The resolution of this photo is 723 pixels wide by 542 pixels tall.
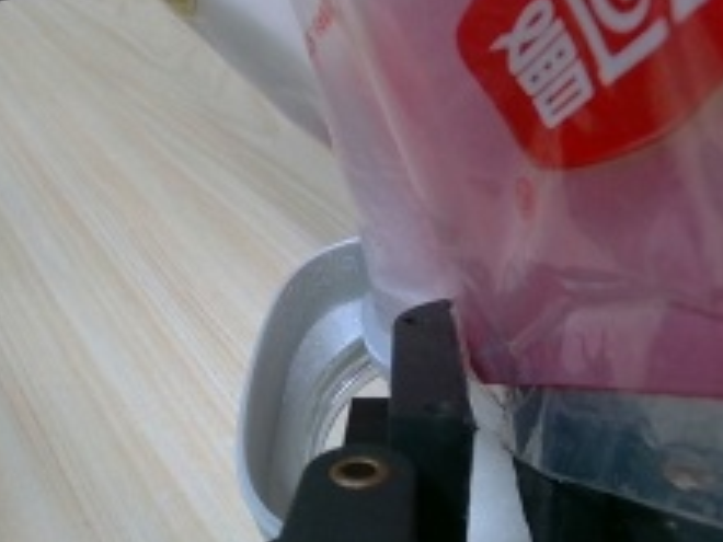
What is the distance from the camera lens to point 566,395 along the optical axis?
3.01 inches

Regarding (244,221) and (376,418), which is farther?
(244,221)

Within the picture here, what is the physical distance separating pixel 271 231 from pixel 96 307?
79 millimetres

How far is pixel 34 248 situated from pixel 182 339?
101 millimetres

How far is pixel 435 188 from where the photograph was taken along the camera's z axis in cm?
8.6

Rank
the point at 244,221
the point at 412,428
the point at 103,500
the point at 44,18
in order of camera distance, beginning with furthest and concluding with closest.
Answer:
the point at 44,18, the point at 244,221, the point at 103,500, the point at 412,428

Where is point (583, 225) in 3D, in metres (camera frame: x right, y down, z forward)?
(0.021, -0.004, 0.065)

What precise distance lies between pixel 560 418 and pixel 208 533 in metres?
0.175

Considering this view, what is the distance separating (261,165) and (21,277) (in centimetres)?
11.9

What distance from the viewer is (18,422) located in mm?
266

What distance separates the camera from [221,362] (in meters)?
0.274

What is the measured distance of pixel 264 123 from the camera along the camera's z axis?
1.275ft

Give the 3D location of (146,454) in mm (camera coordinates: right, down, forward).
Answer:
(-73, 63, 248)

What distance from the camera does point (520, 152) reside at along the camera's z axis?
6.9cm

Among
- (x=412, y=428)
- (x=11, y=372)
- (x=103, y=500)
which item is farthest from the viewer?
(x=11, y=372)

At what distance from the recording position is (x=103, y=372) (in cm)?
27.8

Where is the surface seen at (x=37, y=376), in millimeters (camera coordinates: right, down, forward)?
(-123, 41, 281)

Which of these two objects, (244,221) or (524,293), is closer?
(524,293)

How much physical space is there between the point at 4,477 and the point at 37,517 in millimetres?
23

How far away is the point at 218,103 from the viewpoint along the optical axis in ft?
1.341

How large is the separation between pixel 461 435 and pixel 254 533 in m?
0.163

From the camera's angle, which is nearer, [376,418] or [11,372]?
[376,418]

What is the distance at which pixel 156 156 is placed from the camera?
379 millimetres
